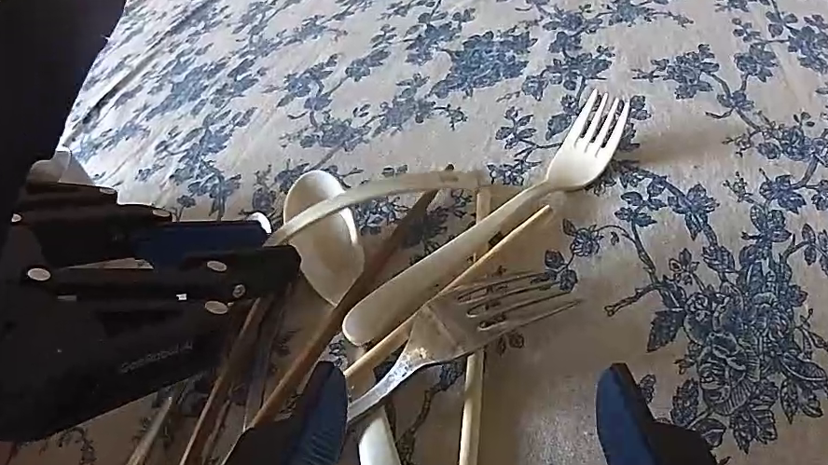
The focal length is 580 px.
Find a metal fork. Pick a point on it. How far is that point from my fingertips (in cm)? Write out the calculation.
Where the fingertips would meet: at (476, 394), depth ≈ 12.9 cm
Metal fork: at (456, 323), depth ≈ 18.8 cm
Forward = object depth - fingertip depth = 18.8 - 12.9 = 5.9 cm
Right of the fingertips ≈ -0.6 cm
Down from the fingertips ≈ -0.8 cm
Distance = √(forward² + right² + down²) = √(5.9² + (-0.6)² + (-0.8)²) = 6.0 cm
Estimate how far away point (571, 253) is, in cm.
21.8
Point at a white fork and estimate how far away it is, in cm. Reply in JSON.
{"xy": [591, 143], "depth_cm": 24.7}
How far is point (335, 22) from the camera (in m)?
0.403
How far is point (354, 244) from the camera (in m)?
0.234
